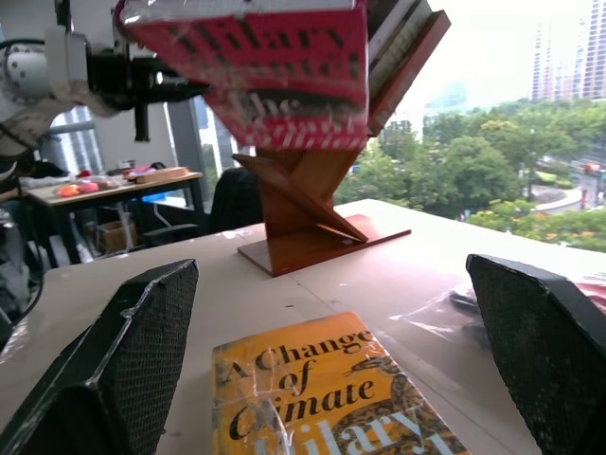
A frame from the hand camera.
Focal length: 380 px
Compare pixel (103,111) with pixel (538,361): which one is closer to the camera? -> Pixel (538,361)
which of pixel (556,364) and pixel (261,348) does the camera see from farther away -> Pixel (261,348)
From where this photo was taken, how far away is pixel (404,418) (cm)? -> Approx. 25.5 cm
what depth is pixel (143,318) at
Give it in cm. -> Approx. 7.1 cm
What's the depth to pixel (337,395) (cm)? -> Approx. 28.7 cm
